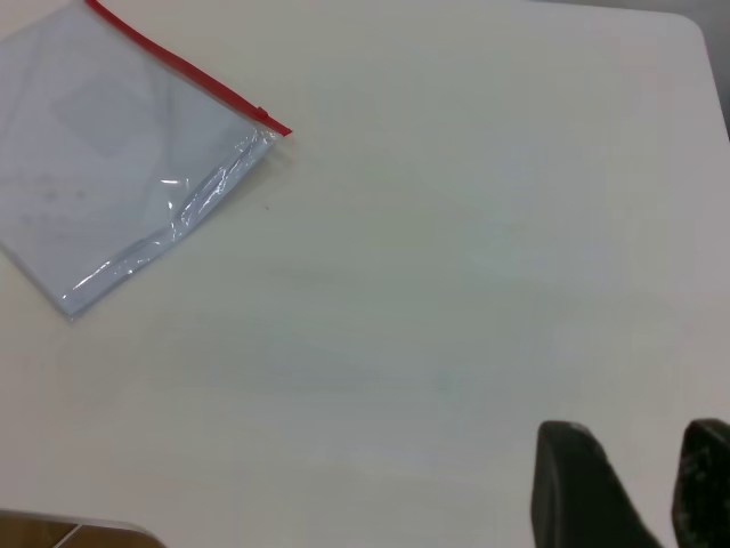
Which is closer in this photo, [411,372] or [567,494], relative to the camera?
[567,494]

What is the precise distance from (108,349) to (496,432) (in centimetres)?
28.4

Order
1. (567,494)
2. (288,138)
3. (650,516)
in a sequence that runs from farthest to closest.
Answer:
(288,138), (650,516), (567,494)

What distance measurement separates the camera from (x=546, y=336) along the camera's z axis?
1.693ft

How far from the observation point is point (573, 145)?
0.614 metres

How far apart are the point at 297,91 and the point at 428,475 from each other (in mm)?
372

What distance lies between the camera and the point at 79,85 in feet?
2.131

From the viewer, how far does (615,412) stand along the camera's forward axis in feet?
1.591

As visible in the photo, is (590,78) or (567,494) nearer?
(567,494)

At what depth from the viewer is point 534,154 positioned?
1.997 ft

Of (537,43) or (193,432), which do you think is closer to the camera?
(193,432)

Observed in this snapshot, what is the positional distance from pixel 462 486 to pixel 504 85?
38.0 cm

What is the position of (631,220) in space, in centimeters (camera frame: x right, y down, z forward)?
(22.3, -4.8, 57.1)

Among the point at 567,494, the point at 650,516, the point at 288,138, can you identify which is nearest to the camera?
the point at 567,494

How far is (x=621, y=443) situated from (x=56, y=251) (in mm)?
445

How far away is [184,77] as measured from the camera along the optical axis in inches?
25.78

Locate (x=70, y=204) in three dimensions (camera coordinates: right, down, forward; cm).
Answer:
(-23.8, -6.2, 57.8)

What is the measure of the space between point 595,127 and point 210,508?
0.454 metres

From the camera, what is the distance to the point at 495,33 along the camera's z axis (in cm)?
69.0

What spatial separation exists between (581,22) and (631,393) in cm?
39.6

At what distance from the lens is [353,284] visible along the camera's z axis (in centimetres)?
53.9

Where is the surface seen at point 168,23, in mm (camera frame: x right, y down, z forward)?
(-190, -256, 697)

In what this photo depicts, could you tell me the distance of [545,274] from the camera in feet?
1.786
